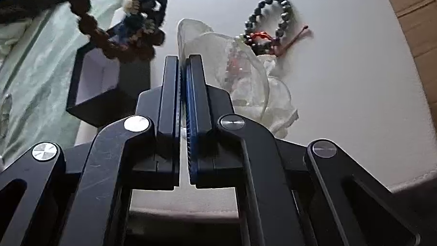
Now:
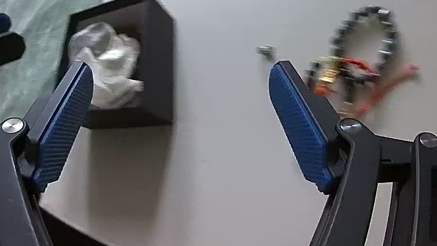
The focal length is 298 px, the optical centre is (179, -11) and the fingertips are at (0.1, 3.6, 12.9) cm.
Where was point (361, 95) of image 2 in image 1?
[268, 55]
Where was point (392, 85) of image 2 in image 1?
[292, 44]
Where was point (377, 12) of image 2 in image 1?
out of view
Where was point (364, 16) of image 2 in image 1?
[268, 3]
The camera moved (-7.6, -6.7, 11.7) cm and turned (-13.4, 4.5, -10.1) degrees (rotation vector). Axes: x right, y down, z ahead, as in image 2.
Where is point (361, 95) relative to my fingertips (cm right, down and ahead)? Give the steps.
Same point in image 1: (268, 55)
Lens distortion: too large to triangulate
Estimated depth ≈ 18.1 cm
Right of the camera ≈ 13.6 cm
Down from the camera ≈ 7.9 cm
From the fingertips = (right, down, depth) - fingertips = (13.6, 7.9, 18.1) - (0.1, 3.6, 12.9) = (13.5, 4.3, 5.2) cm
Between the fingers? no
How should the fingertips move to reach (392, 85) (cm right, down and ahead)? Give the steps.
Same point in image 1: (292, 44)
Lens distortion: too large to triangulate
Estimated depth ≈ 17.1 cm
Right of the camera ≈ 15.9 cm
Down from the camera ≈ 7.2 cm
From the fingertips = (right, down, depth) - fingertips = (15.9, 7.2, 17.1) - (0.1, 3.6, 12.9) = (15.8, 3.6, 4.2) cm
Between the fingers? no
